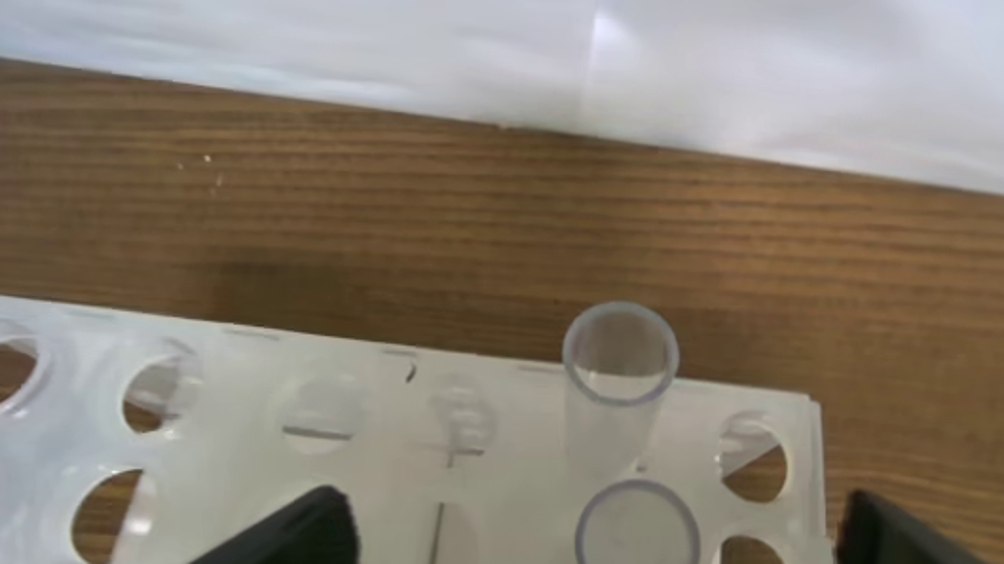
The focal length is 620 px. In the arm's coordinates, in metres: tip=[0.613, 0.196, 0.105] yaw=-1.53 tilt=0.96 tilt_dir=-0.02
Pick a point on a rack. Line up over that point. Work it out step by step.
Rack: at (372, 466)
Spot straight below the gripper: (585, 547)
Offset right in the image ≈ -0.042 m
Offset up in the image ≈ 0.014 m
Image right, in the arm's axes = (cos(yaw), sin(yaw)) = (cos(-1.53), sin(-1.53)) = (0.041, -0.999)
Image up, in the arm's axes = (-sin(yaw), cos(yaw)) = (0.999, 0.041)
Move = offset right * image right + offset up * image up = -0.042 * (0.041, -0.999) + 0.014 * (0.999, 0.041) = (0.012, 0.043) m
Goal = tip + move = (0.613, 0.196) + (0.012, 0.043) = (0.625, 0.239) m
Distance to move = sqrt(0.012^2 + 0.043^2) = 0.045 m
Lined up before moving (within 0.02 m)? 0.045 >= 0.02, so no
